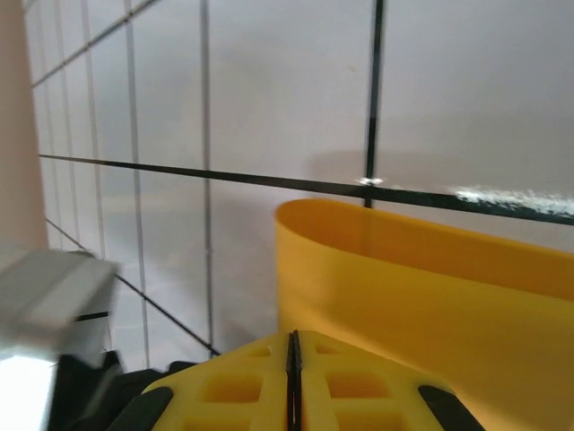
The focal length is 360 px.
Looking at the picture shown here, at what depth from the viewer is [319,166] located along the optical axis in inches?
5.03

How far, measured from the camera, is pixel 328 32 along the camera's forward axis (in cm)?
11.8

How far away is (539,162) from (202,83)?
15.2 cm

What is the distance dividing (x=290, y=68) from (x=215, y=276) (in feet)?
0.366

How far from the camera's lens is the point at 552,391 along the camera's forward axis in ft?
0.270

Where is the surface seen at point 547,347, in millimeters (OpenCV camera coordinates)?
(61, 30, 82)

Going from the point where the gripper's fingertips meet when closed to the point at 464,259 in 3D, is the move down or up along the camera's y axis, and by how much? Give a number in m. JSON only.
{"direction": "up", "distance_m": 0.024}

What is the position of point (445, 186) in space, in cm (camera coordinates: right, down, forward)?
(4.3, -0.9, 9.6)

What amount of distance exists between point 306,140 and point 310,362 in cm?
8.3

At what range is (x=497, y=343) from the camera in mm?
90

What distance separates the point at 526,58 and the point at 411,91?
0.028 meters

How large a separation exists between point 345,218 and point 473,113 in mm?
50

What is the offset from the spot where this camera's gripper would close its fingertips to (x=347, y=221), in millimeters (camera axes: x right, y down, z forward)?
(19, -34, 28)

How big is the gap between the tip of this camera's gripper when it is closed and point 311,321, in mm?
47

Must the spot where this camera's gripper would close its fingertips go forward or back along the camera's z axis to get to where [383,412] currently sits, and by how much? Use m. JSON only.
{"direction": "back", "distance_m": 0.037}

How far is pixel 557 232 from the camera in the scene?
0.257ft

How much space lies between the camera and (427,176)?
99mm

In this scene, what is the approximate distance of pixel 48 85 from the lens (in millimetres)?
447

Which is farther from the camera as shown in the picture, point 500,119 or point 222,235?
point 222,235

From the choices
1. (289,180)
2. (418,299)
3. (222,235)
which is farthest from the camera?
(222,235)

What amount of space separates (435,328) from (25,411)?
10.9 centimetres

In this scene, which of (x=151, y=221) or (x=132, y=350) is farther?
(x=132, y=350)

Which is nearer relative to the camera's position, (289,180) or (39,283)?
(39,283)

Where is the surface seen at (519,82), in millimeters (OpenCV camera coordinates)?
(53, -31, 80)

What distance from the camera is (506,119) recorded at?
3.27 inches

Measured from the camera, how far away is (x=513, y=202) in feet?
0.275

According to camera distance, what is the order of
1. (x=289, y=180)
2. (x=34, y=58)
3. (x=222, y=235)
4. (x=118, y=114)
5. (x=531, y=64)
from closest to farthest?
(x=531, y=64), (x=289, y=180), (x=222, y=235), (x=118, y=114), (x=34, y=58)
